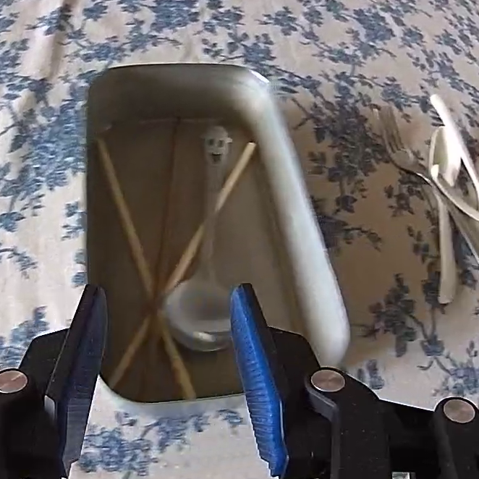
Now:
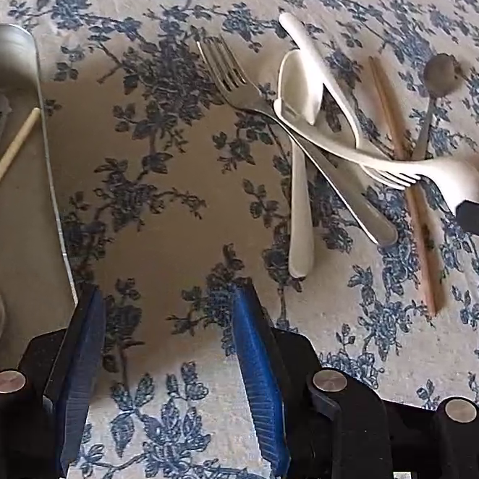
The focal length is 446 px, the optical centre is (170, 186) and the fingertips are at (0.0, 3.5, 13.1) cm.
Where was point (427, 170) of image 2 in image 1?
out of view
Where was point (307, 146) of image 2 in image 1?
[449, 204]
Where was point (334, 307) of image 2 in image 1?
[465, 328]
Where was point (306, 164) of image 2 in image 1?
[449, 218]
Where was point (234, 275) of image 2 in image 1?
[403, 296]
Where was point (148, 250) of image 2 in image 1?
[345, 271]
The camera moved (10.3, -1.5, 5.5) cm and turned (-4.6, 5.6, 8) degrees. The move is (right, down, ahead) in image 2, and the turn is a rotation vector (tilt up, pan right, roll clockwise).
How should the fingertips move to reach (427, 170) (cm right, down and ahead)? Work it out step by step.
Match in image 1: out of view, so can't triangulate
Estimated depth ≈ 25.0 cm
Right of the camera ≈ 16.3 cm
Down from the camera ≈ -1.0 cm
From the fingertips = (right, down, depth) − fingertips = (16.3, -1.0, 25.0) − (0.0, 3.5, 13.1) = (16.3, -4.5, 11.9) cm
Would closing now pinch that exact spot? no
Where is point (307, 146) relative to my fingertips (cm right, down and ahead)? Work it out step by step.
Match in image 1: (449, 204)
Lens distortion: too large to triangulate
Estimated depth ≈ 26.4 cm
Right of the camera ≈ 8.4 cm
Down from the camera ≈ -2.5 cm
From the fingertips = (right, down, depth) − fingertips = (8.4, -2.5, 26.4) − (0.0, 3.5, 13.1) = (8.4, -6.0, 13.3) cm
Would closing now pinch that exact spot? no
